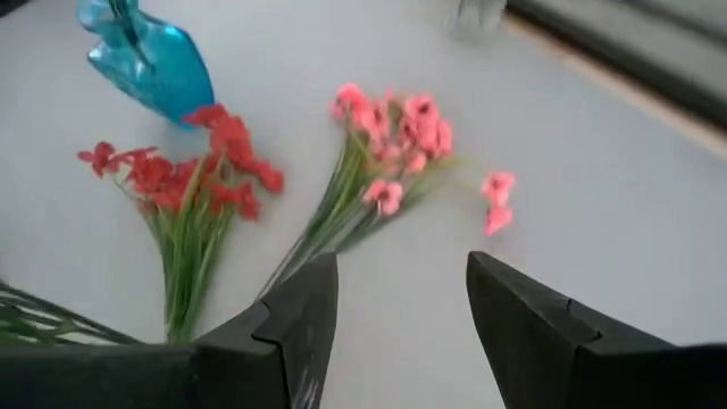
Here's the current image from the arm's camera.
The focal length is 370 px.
Query: camera to the surface at (270, 108) distance pls
Result: roughly 15.4 inches
Query: camera to the surface at (518, 332) distance pls
Result: roughly 2.9 inches
Query: camera to the surface at (300, 241) distance pls
Result: roughly 12.7 inches
Query: camera to the surface at (575, 159) distance pls
Result: roughly 12.9 inches
Query: camera to the surface at (175, 307) distance pls
Result: roughly 11.4 inches
Query: camera to the surface at (701, 28) distance pls
Result: roughly 14.4 inches
Query: Please report the distance between the lens and the surface at (32, 233).
Result: roughly 14.1 inches
